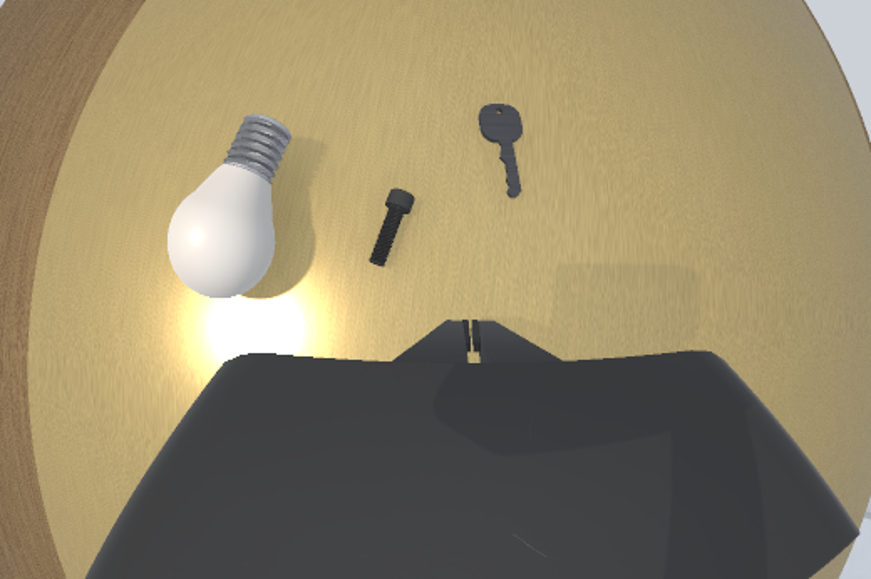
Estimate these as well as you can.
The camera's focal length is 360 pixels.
In the wrist cam view, is the bulb up or down from where the gripper points, and by how much?
A) down by 4cm
B) up by 4cm

B

How far in the gripper's pointing direction does the key lie beyond the fingertips?
A) 6cm
B) 8cm

B

In the image from the wrist camera, what shift lines the gripper up on the key?
A) right by 2cm, up by 6cm
B) left by 2cm, up by 6cm
C) left by 2cm, down by 6cm
D) right by 2cm, down by 6cm

A

Figure out whether the bolt lies left or right of the hand.
A) right
B) left

B

Which is in closer range of the fingertips, the spot at x=525, y=261 or the spot at x=773, y=409?
A) the spot at x=525, y=261
B) the spot at x=773, y=409

A

